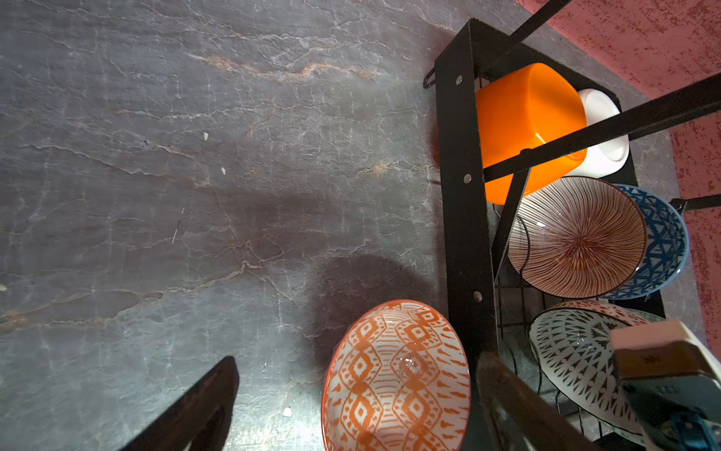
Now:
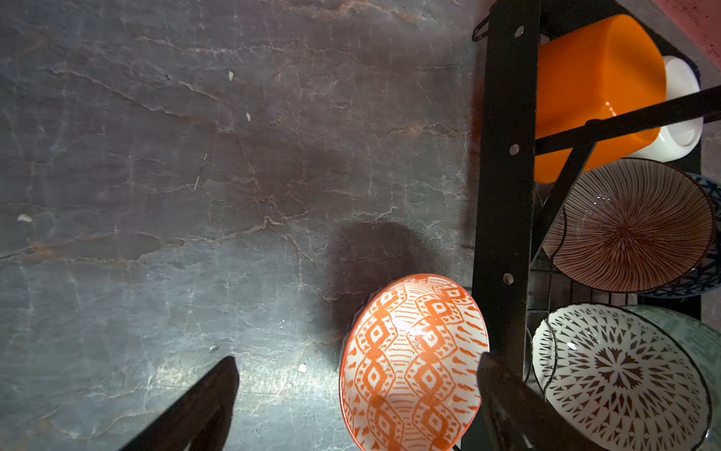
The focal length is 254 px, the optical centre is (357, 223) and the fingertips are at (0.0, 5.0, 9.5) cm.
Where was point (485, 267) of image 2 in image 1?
[457, 288]
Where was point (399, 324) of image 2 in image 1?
[382, 354]
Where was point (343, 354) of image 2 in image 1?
[326, 391]
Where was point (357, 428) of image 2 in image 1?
out of view
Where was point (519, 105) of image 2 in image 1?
[466, 140]
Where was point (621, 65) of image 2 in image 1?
[543, 102]
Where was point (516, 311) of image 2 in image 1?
[488, 327]
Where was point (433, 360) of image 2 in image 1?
[419, 387]
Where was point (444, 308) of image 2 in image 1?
[422, 333]
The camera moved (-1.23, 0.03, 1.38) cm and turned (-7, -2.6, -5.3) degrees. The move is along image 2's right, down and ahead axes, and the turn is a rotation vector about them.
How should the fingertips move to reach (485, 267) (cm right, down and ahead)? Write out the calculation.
Match in image 1: (457, 288)
Lens distortion: small
Without the rotation = (457, 288) rotated by (7, 2.6, 5.3) degrees = (463, 266)
Shift in x = 463 − 485 = -22 px
Pixels from centre = 463 − 357 = 106 px
Depth = (focal length × move right − pixels from centre × move ahead) ÷ shift = (254 × (-1.23) − 106 × 1.38) ÷ (-22) = (-312.42 − 146.28) ÷ (-22) = -458.7 ÷ (-22) = 20.8 cm
Right of the camera ≈ 10.5 cm
Down from the camera ≈ 3.3 cm
Offset = (right, down, depth) − fingertips = (10.5, 3.3, 20.8) − (0.0, 5.0, 9.5) = (10.5, -1.7, 11.3) cm
Between the fingers? no
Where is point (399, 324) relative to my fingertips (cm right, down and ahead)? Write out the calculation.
Match in image 1: (382, 354)
Lens distortion: small
Without the rotation = (382, 354) rotated by (7, 2.6, 5.3) degrees = (382, 320)
Shift in x = 382 − 399 = -17 px
Pixels from centre = 382 − 357 = 25 px
Depth = (focal length × move right − pixels from centre × move ahead) ÷ shift = (254 × (-1.23) − 25 × 1.38) ÷ (-17) = (-312.42 − 34.5) ÷ (-17) = -346.92 ÷ (-17) = 20.4 cm
Right of the camera ≈ 3.4 cm
Down from the camera ≈ 7.5 cm
Offset = (right, down, depth) − fingertips = (3.4, 7.5, 20.4) − (0.0, 5.0, 9.5) = (3.4, 2.5, 10.9) cm
Between the fingers? no
